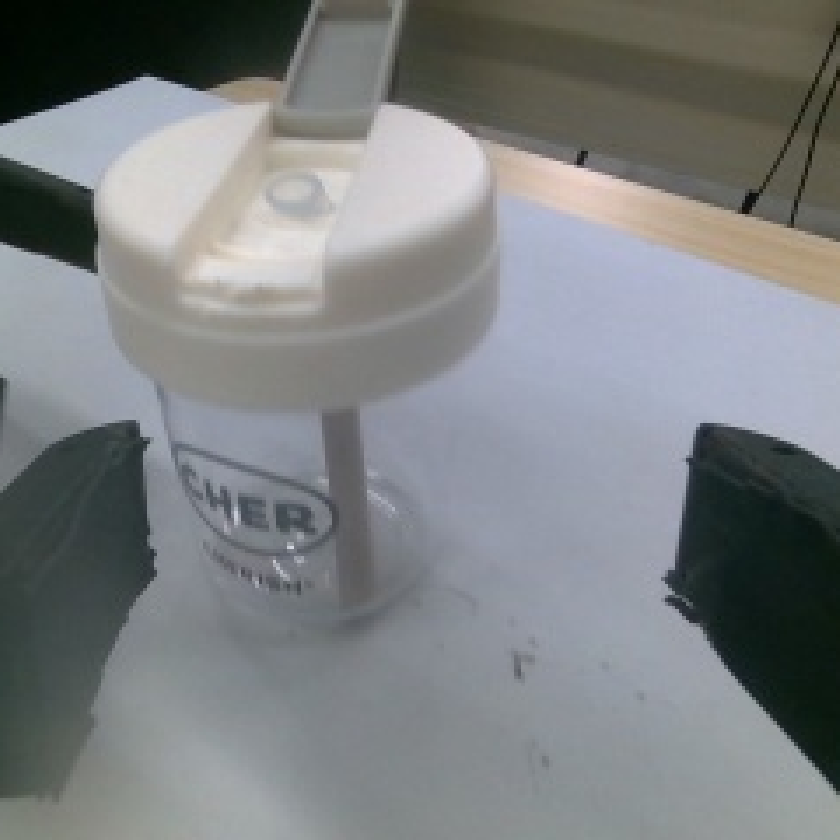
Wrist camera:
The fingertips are 0.10m off the tabletop.
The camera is 0.18m above the tabletop.
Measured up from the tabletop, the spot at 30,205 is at 0.08m.
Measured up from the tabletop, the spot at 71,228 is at 0.07m.
